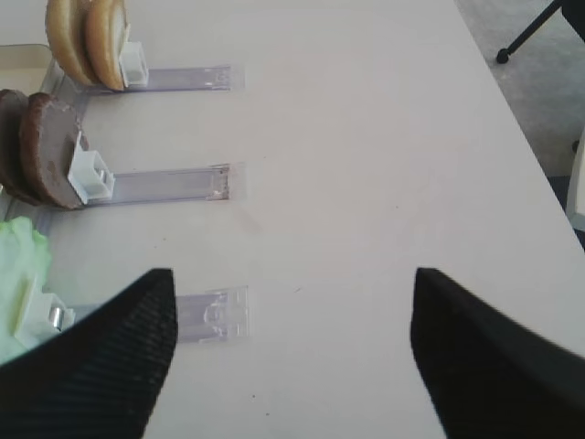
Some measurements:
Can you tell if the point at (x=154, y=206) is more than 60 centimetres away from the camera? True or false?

False.

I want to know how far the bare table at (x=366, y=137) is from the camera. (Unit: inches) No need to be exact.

Roughly 16 inches.

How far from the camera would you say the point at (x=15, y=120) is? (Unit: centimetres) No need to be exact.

Roughly 29 centimetres.

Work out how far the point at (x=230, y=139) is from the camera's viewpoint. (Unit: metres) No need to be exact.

Roughly 0.39 metres.

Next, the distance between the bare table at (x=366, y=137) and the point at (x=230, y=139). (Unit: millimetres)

Roughly 121 millimetres.

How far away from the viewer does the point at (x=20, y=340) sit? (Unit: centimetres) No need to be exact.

Roughly 24 centimetres.

